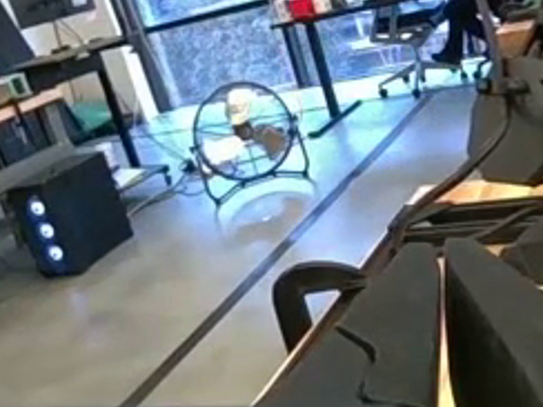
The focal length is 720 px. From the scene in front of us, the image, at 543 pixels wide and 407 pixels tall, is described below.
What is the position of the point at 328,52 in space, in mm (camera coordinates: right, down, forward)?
(399, -1050, 4937)

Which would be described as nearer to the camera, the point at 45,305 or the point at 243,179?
the point at 45,305

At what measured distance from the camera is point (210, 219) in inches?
152.78

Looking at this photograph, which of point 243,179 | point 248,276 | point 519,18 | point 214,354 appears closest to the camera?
point 519,18

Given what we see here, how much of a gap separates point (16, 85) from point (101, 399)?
1.958 m

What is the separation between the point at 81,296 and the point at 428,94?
8.421 feet

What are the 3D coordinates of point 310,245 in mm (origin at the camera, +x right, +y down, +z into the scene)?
(176, 177, 3118)

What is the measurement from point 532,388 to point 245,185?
4.135 m

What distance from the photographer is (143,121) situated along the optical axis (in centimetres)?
544.8

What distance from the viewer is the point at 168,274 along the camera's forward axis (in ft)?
10.934

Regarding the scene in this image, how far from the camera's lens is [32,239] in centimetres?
368.4

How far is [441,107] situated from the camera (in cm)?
443.5

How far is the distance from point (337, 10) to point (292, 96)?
3.359 ft

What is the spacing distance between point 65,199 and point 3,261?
0.773 metres

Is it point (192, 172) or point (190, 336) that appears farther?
point (192, 172)

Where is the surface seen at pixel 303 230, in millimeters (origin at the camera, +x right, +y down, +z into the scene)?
(156, 117, 3306)

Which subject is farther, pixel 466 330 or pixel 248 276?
pixel 248 276

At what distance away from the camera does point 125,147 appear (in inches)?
181.79

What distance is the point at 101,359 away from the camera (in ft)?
9.079

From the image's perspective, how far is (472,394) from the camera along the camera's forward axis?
0.277 ft

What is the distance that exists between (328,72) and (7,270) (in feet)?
7.311

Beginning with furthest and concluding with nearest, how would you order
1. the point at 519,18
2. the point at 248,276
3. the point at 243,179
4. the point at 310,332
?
the point at 243,179
the point at 248,276
the point at 519,18
the point at 310,332

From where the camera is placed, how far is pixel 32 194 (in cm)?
359.2
